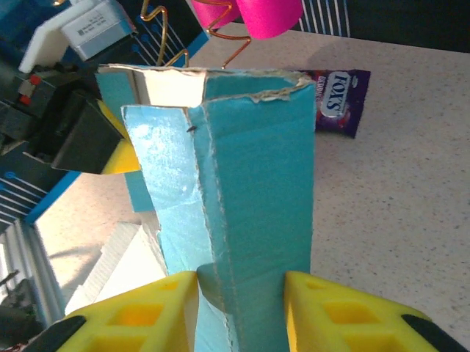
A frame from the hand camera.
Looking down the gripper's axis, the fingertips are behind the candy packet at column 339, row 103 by 367 millimetres.
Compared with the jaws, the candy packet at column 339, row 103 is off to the right.
